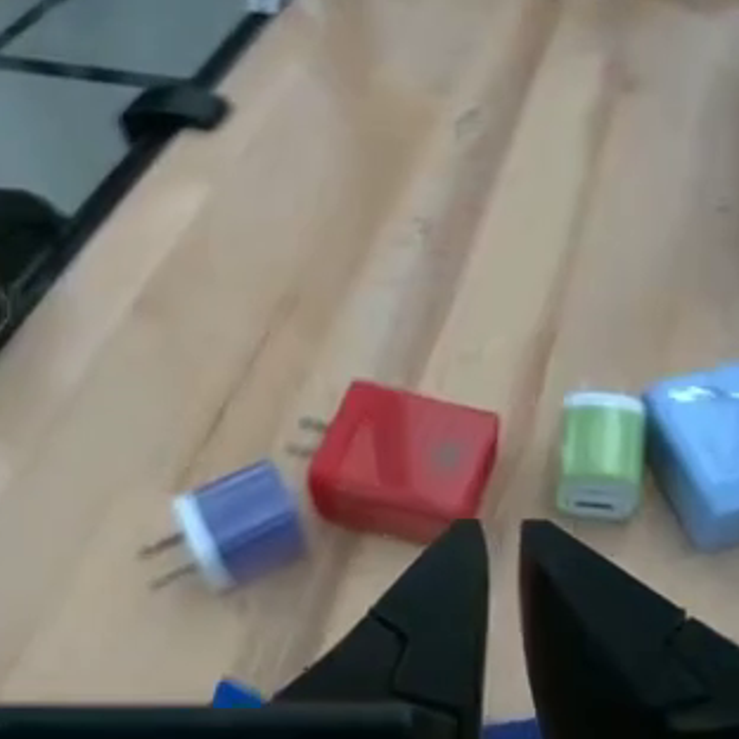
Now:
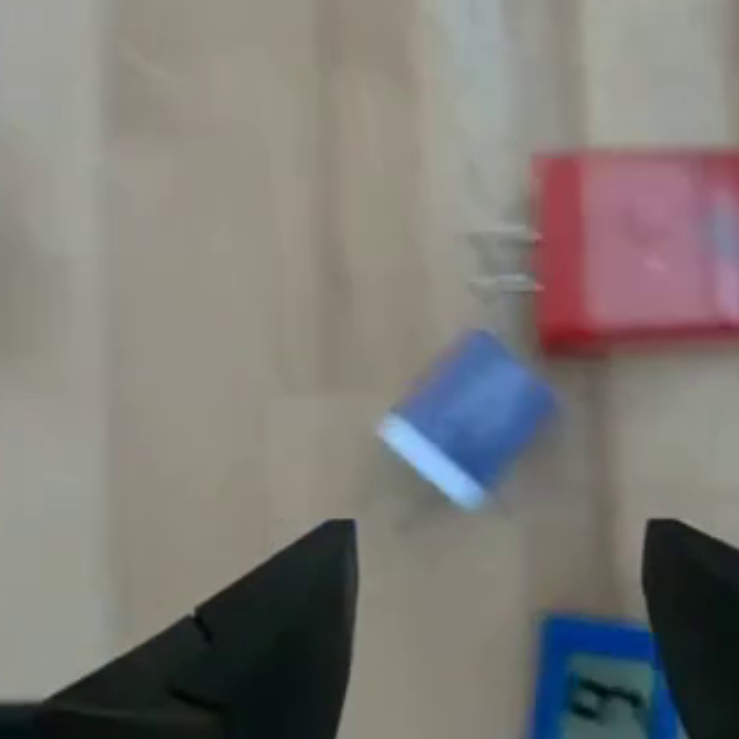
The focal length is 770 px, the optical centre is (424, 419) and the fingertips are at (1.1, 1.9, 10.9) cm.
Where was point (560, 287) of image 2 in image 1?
[328, 453]
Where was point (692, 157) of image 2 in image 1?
[450, 406]
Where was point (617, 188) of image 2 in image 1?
[393, 408]
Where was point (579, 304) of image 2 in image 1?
[336, 467]
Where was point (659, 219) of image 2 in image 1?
[411, 432]
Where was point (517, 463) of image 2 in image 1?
[267, 578]
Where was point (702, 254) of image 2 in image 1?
[431, 461]
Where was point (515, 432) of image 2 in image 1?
[262, 538]
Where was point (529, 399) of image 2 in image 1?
[281, 519]
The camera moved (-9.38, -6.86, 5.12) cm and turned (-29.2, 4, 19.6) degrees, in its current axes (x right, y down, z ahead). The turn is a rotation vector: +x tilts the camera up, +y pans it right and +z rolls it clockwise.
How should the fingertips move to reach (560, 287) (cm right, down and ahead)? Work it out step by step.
In image 1: (328, 453)
Lens distortion: small
Without the rotation = (328, 453) rotated by (29.2, -4, -19.6) degrees = (206, 85)
Disparity in x = 206 - 560 = -354 px
Pixels from centre = 206 - 424 = -218 px
Depth = (focal length · move right - pixels from centre · move ahead) / disparity = (770 · (-9.38) - (-218) · 5.12) / (-354) = (-7222.6 - (-1116.16)) / (-354) = -6106.44 / (-354) = 17.2 cm
Right of the camera = (x - centre x) · depth / focal length = (560 - 424) · 17.2 / 770 = 3.0 cm
Down from the camera = (y - centre y) · depth / focal length = (287 - 419) · 17.2 / 770 = -2.9 cm
From the fingertips = (right, down, depth) - fingertips = (3.0, -2.9, 17.2) - (1.1, 1.9, 10.9) = (1.9, -4.8, 6.3) cm
If I closed now, would that point be between the fingertips? no
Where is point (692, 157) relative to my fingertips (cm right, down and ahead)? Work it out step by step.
In image 1: (450, 406)
Lens distortion: small
Without the rotation = (450, 406) rotated by (29.2, -4, -19.6) degrees = (314, -20)
Disparity in x = 314 - 692 = -378 px
Pixels from centre = 314 - 424 = -110 px
Depth = (focal length · move right - pixels from centre · move ahead) / disparity = (770 · (-9.38) - (-110) · 5.12) / (-378) = (-7222.6 - (-563.2)) / (-378) = -6659.4 / (-378) = 17.6 cm
Right of the camera = (x - centre x) · depth / focal length = (692 - 424) · 17.6 / 770 = 6.1 cm
Down from the camera = (y - centre y) · depth / focal length = (157 - 419) · 17.6 / 770 = -6.0 cm
From the fingertips = (right, down, depth) - fingertips = (6.1, -6.0, 17.6) - (1.1, 1.9, 10.9) = (5.0, -7.9, 6.7) cm
If I closed now, would that point be between the fingertips? no
